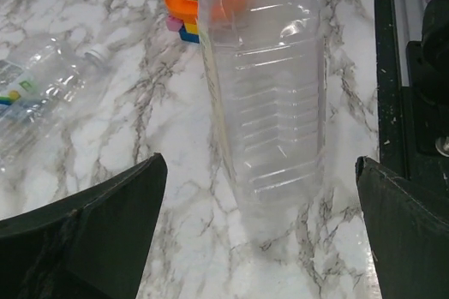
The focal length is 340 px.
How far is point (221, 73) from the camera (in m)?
0.223
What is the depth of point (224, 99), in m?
0.233
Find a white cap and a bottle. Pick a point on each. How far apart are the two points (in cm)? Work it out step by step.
White cap: pixel (99, 51), depth ~ 47.9 cm
Bottle: pixel (48, 82), depth ~ 46.4 cm
Offset across the image ~ 7.9 cm
Depth offset = 47.9 - 46.4 = 1.5 cm
Distance = sqrt(offset across the image**2 + depth offset**2) = sqrt(7.9**2 + 1.5**2) = 8.0 cm
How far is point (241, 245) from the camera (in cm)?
36.2
